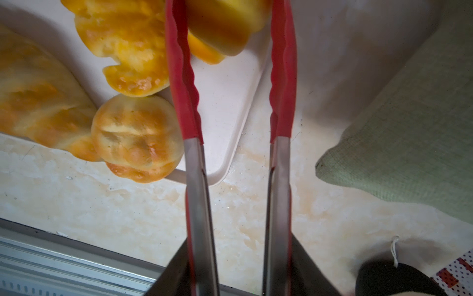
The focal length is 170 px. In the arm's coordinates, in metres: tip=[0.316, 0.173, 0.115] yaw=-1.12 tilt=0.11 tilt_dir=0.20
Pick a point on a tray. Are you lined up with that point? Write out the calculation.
Tray: pixel (227, 81)
Going straight down, the gripper lands at: (236, 157)
Offset right in the image: about -0.009 m
Offset up in the image: about 0.079 m
Image right, in the arm's axes = (cos(yaw), sin(yaw)) = (cos(-1.12), sin(-1.12)) = (0.436, -0.900)
Image up, in the arm's axes = (-sin(yaw), cos(yaw)) = (0.900, 0.436)
Move = offset right * image right + offset up * image up = -0.009 * (0.436, -0.900) + 0.079 * (0.900, 0.436) = (0.067, 0.043) m
New position = tip + move = (0.316, 0.173) + (0.067, 0.043) = (0.383, 0.216) m
Distance to move = sqrt(0.067^2 + 0.043^2) = 0.080 m
Lined up (within 0.02 m)? 0.080 >= 0.02, so no
